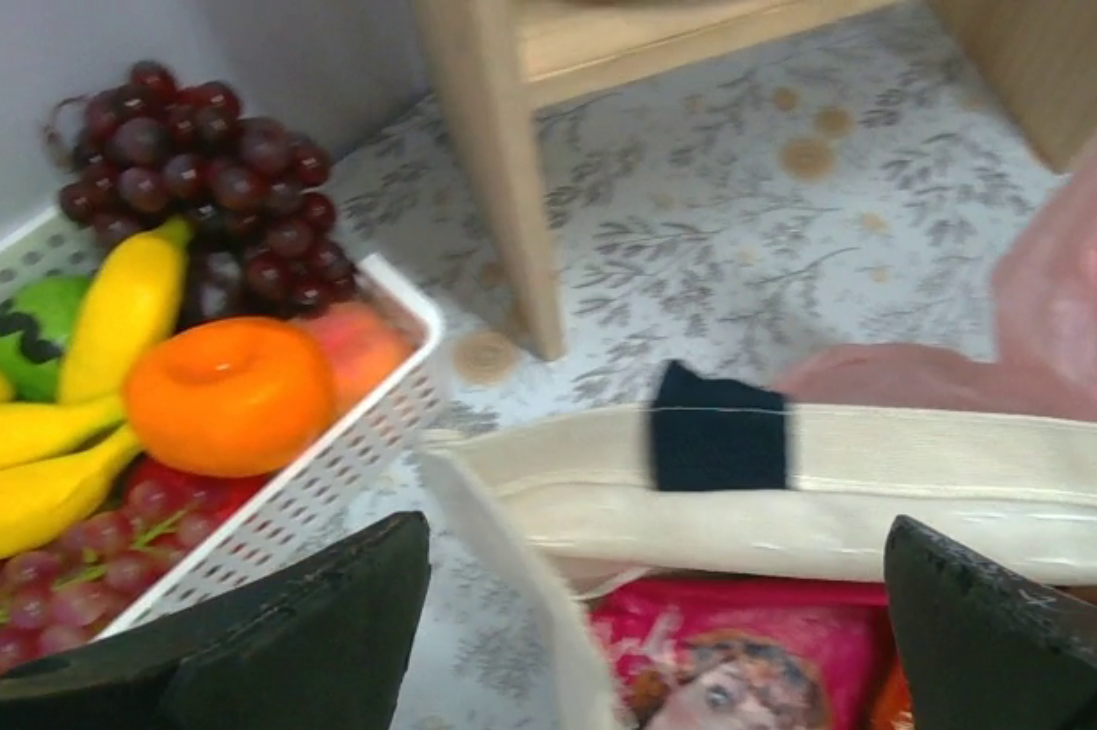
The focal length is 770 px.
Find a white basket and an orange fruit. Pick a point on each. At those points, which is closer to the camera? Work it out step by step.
White basket: pixel (250, 547), depth ≈ 37.3 cm
Orange fruit: pixel (230, 392), depth ≈ 32.6 cm
Compare the depths: 32.6 < 37.3
Closer to the camera: orange fruit
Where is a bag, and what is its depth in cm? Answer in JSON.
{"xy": [1088, 365], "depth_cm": 26.7}
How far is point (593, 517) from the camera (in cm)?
21.5
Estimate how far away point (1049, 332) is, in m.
0.272
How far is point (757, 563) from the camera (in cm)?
22.8
